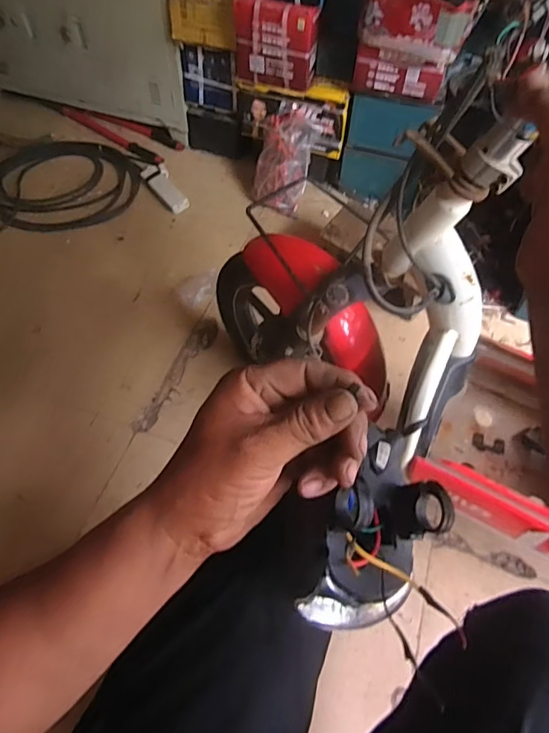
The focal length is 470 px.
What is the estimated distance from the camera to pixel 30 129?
149.1 centimetres

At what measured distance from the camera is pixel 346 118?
1.159 meters

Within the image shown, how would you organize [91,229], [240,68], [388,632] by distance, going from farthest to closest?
[91,229], [240,68], [388,632]

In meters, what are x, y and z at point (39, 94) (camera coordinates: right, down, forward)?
(-0.813, -0.944, 1.514)

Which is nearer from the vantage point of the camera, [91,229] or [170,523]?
[170,523]

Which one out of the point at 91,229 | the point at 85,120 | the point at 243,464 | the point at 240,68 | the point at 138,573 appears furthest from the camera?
the point at 85,120

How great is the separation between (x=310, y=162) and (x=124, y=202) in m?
0.561

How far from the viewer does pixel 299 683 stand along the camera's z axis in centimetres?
48.6

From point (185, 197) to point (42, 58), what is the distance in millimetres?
684

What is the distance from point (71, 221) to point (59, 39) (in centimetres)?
57.3

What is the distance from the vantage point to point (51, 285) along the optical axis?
1158 millimetres

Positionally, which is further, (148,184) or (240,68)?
(148,184)

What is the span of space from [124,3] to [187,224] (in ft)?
2.134

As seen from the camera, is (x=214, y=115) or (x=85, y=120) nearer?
(x=214, y=115)

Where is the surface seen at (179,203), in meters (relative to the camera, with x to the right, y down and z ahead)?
(-0.274, -0.477, 1.308)

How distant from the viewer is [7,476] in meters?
0.970

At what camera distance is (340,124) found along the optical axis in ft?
3.843

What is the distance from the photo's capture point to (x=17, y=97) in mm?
1532

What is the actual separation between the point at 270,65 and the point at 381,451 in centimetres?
109.3

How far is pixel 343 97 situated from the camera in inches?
43.61

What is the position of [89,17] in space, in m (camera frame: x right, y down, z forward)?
(-0.536, -1.007, 1.218)

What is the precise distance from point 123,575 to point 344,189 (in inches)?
49.50

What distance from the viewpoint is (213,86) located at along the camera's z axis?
4.135ft
